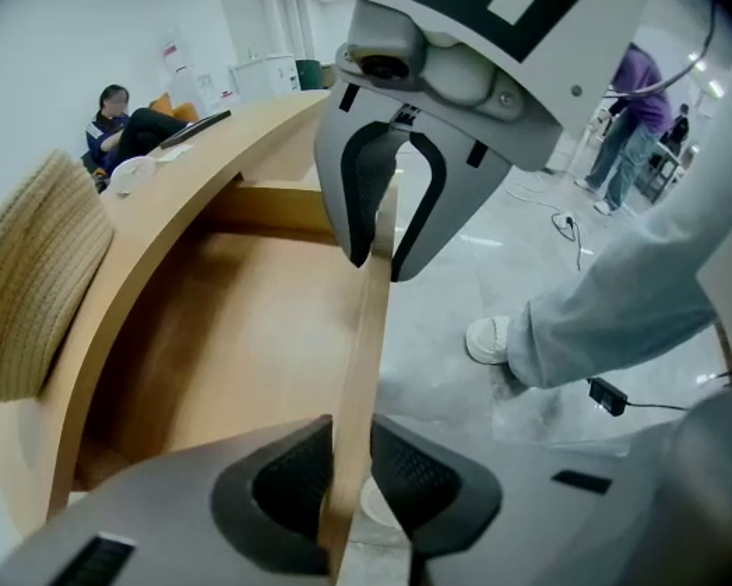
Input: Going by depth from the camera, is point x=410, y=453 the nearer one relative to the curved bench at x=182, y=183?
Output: Yes
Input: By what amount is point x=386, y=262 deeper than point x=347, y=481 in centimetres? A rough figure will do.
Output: ~6 cm
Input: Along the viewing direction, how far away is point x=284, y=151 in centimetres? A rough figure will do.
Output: ~27 cm
